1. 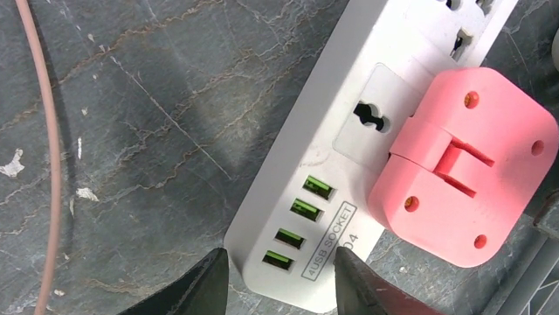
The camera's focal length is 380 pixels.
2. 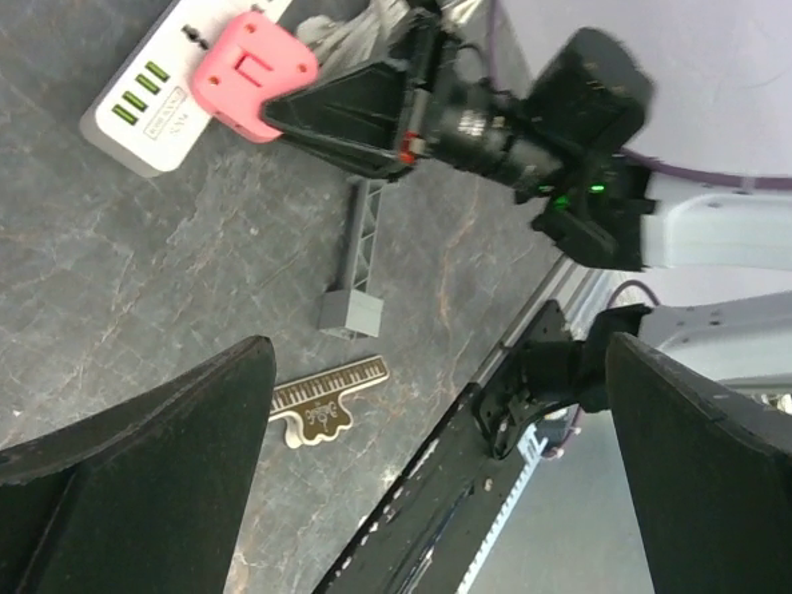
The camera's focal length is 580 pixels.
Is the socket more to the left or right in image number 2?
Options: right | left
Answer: left
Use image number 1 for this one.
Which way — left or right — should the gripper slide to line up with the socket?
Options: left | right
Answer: right
